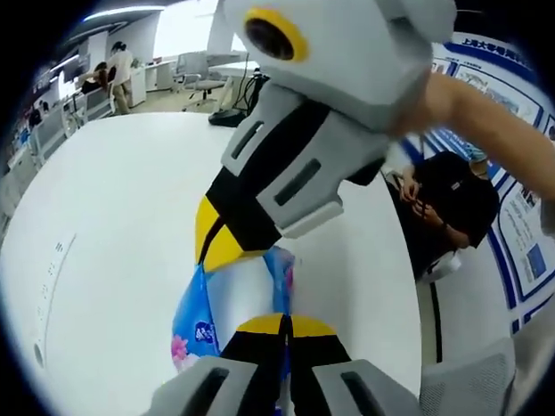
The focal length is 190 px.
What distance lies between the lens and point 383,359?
146mm

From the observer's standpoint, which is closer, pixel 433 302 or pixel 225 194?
pixel 225 194

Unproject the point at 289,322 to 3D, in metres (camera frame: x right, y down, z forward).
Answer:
(0.006, 0.065, 0.094)

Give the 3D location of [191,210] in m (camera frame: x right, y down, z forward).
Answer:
(-0.122, 0.001, 0.245)

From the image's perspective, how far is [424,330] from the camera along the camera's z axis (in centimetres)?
81.4

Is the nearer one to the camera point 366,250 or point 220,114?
point 366,250

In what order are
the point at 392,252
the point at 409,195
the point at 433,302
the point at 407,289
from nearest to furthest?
the point at 407,289, the point at 392,252, the point at 409,195, the point at 433,302

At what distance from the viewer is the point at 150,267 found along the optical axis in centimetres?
17.8

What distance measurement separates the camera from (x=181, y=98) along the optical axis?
2.594 metres

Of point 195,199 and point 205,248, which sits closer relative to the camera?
point 205,248

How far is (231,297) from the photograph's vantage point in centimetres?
18.0

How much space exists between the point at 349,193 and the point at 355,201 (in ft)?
0.069

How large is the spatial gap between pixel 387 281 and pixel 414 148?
6.747 ft

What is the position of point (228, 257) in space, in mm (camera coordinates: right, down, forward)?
(-27, 26, 96)

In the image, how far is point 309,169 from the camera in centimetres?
8.2

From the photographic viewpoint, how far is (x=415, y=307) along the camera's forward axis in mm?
199

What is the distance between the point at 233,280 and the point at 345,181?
0.286m

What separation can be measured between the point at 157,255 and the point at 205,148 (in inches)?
9.46

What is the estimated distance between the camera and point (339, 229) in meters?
0.274

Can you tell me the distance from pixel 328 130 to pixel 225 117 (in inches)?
16.77

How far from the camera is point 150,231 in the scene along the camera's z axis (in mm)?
209

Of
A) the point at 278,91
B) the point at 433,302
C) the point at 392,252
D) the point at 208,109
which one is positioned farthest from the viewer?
the point at 208,109

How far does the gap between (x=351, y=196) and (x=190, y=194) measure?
280 mm
